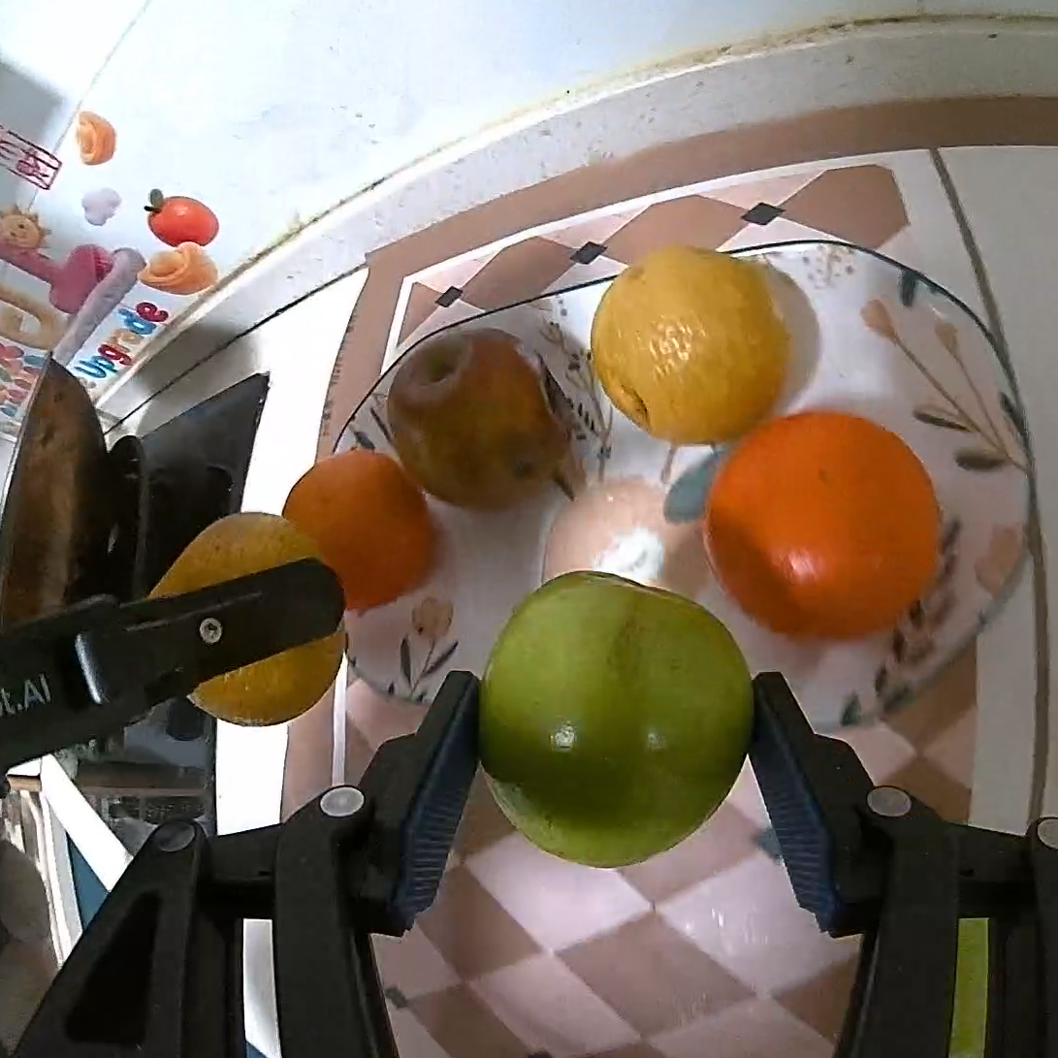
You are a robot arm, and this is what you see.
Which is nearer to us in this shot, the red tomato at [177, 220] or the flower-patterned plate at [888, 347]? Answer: The nearer one is the flower-patterned plate.
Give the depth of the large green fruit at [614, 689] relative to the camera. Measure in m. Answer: Depth: 0.092 metres.
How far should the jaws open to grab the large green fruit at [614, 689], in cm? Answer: 4.8 centimetres or so.
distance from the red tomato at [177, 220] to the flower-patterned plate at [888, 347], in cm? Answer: approx 42.5 centimetres
